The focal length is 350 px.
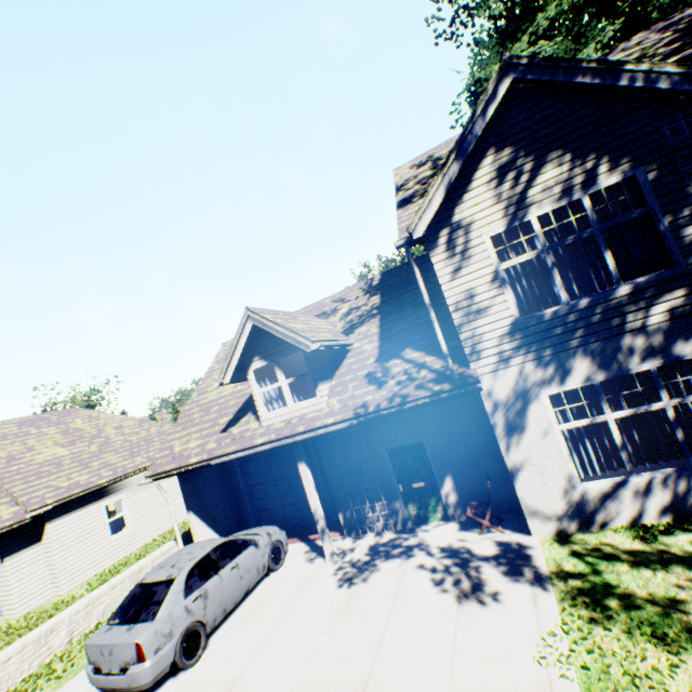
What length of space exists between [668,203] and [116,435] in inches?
935

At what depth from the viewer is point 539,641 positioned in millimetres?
4848

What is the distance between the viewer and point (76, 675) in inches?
305

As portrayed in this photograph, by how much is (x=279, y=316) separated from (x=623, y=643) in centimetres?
906

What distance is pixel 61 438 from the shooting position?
17.4 metres

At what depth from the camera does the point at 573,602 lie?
5254mm

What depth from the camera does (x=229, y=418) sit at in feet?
36.4

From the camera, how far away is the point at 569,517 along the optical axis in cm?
698

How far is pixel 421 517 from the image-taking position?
30.8 ft

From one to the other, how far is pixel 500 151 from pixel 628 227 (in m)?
2.95

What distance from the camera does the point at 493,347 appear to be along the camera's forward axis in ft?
24.3

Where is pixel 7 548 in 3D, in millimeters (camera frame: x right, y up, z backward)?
(-12422, -7430, -12680)

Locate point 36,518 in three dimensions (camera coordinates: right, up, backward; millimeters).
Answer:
(-11730, -6530, -13102)

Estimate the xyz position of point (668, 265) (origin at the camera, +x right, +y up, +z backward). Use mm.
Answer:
(6165, 1539, -6609)

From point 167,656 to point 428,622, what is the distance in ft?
15.9

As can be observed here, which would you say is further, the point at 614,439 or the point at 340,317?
the point at 340,317

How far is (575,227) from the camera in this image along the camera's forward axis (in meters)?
6.82

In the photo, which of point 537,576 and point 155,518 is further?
point 155,518

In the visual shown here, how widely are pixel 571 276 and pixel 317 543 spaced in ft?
31.9

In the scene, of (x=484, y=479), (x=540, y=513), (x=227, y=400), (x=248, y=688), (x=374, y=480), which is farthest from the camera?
(x=227, y=400)

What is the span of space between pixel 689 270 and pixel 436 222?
4638mm

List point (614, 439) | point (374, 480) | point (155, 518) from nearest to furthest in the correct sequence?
point (614, 439) → point (374, 480) → point (155, 518)

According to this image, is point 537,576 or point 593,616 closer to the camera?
point 593,616
